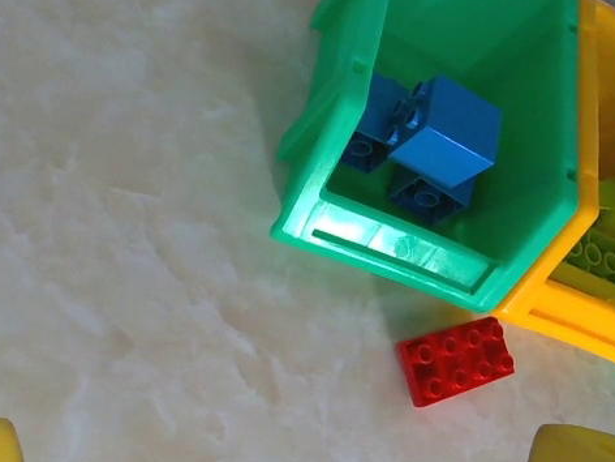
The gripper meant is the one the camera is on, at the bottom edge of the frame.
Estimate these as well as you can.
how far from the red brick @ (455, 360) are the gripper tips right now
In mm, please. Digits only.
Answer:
184
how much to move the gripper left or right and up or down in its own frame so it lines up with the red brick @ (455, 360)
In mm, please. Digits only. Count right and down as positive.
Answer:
[90, 83]
